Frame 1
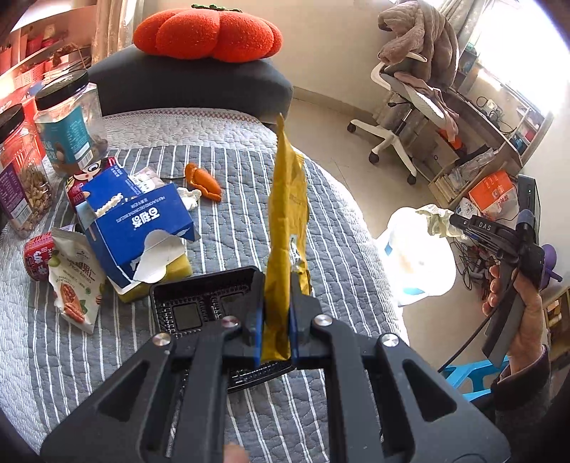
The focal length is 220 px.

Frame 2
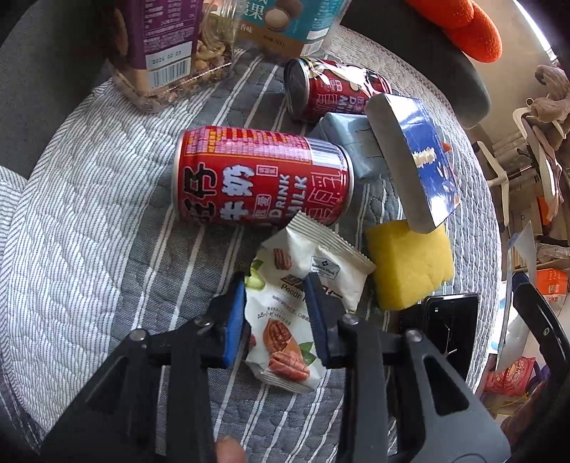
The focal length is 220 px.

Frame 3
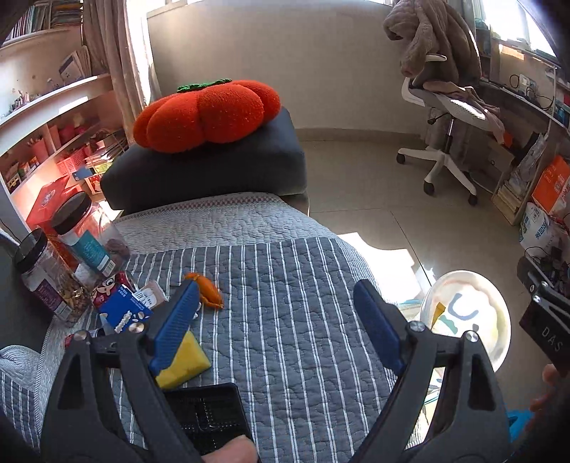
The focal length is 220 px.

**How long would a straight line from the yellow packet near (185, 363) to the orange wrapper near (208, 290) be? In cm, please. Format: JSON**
{"estimate_cm": 11.4}

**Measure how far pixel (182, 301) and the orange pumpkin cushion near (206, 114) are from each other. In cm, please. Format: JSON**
{"estimate_cm": 36.0}

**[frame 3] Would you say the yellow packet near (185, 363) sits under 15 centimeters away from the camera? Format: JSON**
{"estimate": false}

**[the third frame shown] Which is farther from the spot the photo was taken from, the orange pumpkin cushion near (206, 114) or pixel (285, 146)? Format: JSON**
{"estimate": "pixel (285, 146)"}

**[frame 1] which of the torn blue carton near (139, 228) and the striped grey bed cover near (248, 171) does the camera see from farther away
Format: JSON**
{"estimate": "striped grey bed cover"}

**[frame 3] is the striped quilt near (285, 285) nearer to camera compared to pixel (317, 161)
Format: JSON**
{"estimate": true}

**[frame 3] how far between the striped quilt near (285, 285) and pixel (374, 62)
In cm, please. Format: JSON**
{"estimate_cm": 147.5}

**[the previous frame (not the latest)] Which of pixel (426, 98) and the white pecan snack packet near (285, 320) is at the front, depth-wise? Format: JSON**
{"estimate": "white pecan snack packet near (285, 320)"}

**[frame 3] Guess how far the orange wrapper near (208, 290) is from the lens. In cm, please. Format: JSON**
{"estimate_cm": 29.5}

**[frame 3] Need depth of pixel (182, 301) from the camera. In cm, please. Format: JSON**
{"estimate_cm": 9.2}

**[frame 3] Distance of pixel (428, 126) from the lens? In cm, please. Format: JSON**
{"estimate_cm": 121.3}

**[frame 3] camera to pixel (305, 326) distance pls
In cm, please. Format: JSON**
{"estimate_cm": 26.4}

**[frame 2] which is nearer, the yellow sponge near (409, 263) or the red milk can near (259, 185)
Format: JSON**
{"estimate": "red milk can"}

